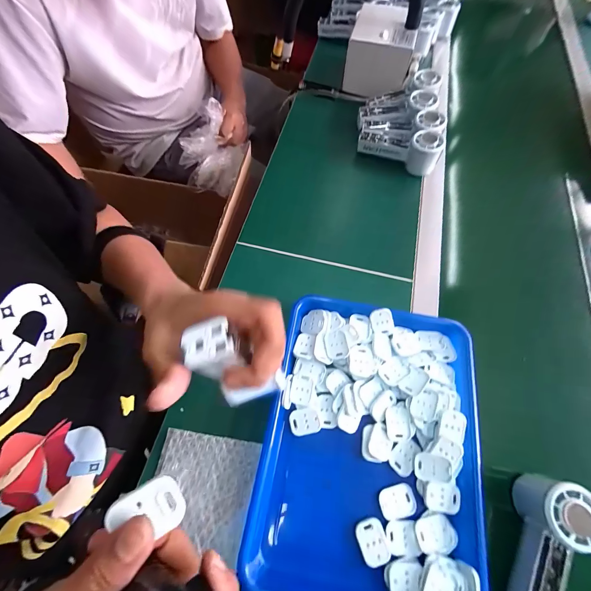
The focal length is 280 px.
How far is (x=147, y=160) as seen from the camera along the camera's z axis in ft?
2.575

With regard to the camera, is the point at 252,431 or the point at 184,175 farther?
the point at 184,175

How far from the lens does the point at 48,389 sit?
26.1cm

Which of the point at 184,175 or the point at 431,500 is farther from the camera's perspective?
the point at 184,175

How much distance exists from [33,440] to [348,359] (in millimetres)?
330

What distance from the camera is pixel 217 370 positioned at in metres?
0.211

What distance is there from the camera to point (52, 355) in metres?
0.253

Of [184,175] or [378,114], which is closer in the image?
[378,114]

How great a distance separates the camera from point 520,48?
3.695 ft

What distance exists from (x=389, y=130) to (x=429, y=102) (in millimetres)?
90

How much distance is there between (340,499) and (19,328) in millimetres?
353

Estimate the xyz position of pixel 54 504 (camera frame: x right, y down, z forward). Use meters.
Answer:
(-0.255, 0.221, 0.301)

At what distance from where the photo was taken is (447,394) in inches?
14.21

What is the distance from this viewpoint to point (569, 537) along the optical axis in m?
0.282

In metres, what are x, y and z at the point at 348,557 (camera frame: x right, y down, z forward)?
(0.056, 0.279, 0.303)

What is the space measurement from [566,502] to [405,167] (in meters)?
0.532

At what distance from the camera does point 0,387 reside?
0.694 ft

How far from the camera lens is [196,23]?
0.711 m

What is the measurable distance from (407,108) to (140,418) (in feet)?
2.324

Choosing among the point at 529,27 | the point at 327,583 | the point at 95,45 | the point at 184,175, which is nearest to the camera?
the point at 327,583

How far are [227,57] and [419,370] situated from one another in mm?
889

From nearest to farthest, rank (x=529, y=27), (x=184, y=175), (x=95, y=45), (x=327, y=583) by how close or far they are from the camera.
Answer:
1. (x=327, y=583)
2. (x=95, y=45)
3. (x=184, y=175)
4. (x=529, y=27)

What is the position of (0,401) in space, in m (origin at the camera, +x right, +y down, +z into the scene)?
(-0.223, 0.080, 0.215)
